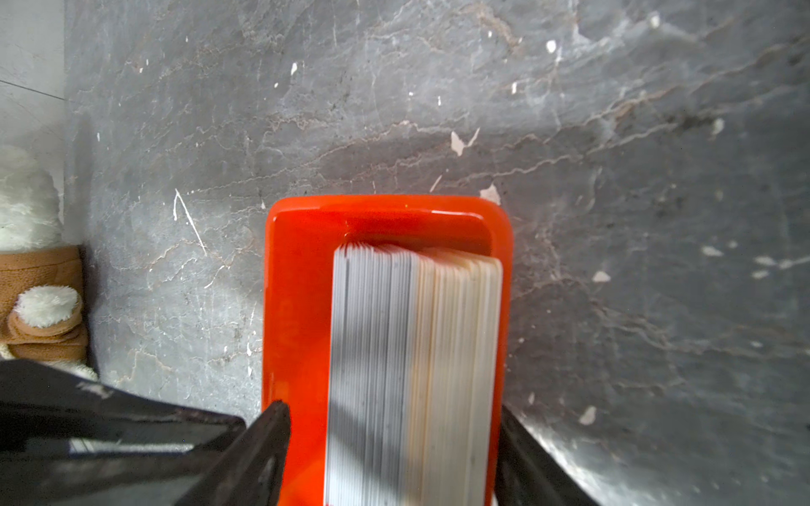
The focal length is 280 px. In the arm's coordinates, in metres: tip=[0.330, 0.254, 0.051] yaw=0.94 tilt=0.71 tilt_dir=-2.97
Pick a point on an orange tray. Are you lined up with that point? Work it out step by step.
Orange tray: at (310, 224)
Spot straight below the gripper: (385, 415)
Offset right in the image ≈ -0.040 m
Offset up in the image ≈ 0.061 m
Image right, in the arm's axes = (cos(yaw), sin(yaw)) = (cos(0.94), sin(0.94)) = (0.590, 0.808)
Image up, in the arm's axes = (-sin(yaw), cos(yaw)) = (-0.808, 0.590)
Move = offset right · image right + offset up · image up = -0.040 · (0.590, 0.808) + 0.061 · (-0.808, 0.590) = (-0.073, 0.004) m
Target = tip + move = (0.330, 0.254) + (-0.073, 0.004) = (0.257, 0.258) m
Distance to move = √((-0.073)² + 0.004²) = 0.073 m
Lined up (within 0.02 m)? 0.073 ≥ 0.02, so no
